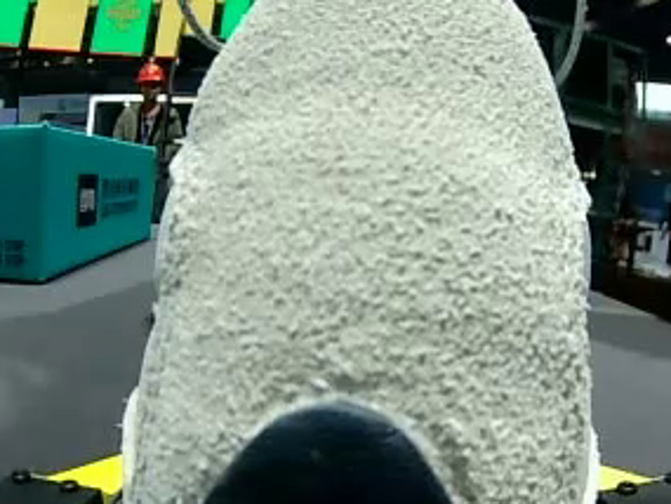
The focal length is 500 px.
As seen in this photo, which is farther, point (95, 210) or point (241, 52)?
point (95, 210)

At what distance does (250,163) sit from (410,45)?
30 millimetres

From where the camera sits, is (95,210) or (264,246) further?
(95,210)

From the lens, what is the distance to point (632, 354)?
0.320 m

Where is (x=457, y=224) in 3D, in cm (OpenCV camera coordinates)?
(1.5, -0.3, 6.1)

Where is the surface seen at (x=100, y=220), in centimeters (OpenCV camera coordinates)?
(-26.9, -3.8, 52.5)

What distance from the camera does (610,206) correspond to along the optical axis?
254.7cm

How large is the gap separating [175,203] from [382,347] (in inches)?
1.45

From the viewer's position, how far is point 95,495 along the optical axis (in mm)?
71

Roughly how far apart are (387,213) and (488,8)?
42 mm

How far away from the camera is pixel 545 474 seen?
0.175 feet

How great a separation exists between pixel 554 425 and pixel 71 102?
222.90 inches

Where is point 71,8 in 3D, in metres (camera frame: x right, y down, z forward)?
(-3.020, -2.775, 4.601)

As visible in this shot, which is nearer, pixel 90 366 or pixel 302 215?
pixel 302 215

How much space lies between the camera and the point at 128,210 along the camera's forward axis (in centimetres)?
62.5

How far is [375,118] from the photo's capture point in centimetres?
6.6

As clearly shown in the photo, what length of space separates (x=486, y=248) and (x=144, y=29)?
5697mm

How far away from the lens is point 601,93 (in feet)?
7.986

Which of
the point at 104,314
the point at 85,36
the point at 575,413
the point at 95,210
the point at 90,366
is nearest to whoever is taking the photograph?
the point at 575,413

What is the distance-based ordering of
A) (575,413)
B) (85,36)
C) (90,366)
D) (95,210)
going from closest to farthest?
(575,413) → (90,366) → (95,210) → (85,36)

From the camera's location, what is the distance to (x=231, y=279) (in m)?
0.063

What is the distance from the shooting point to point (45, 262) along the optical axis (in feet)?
1.309

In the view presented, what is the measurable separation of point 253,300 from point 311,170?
0.060ft
